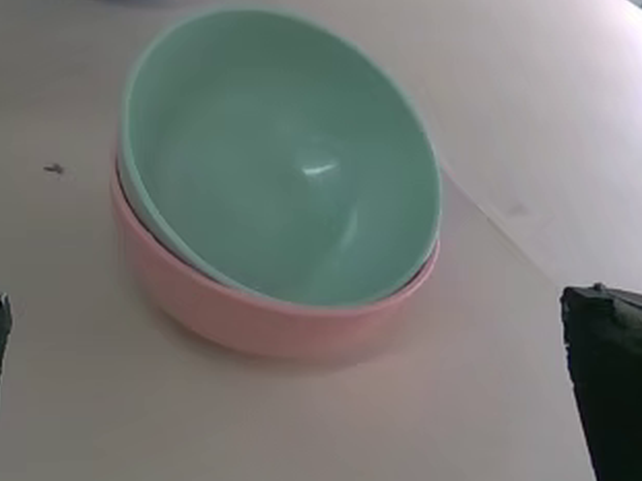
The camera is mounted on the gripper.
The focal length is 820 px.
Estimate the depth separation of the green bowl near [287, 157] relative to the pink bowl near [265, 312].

Close to 78 millimetres.

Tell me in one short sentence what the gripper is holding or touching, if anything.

The gripper isn't holding or touching anything.

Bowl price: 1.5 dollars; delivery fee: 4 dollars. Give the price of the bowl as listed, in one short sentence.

The bowl's price is 1.5 dollars.

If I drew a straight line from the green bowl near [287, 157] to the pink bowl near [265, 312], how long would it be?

I get 99 millimetres.

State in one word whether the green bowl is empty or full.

Empty

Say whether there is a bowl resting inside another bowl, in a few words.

Yes, there is.

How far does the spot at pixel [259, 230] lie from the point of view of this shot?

I'd say 346 millimetres.

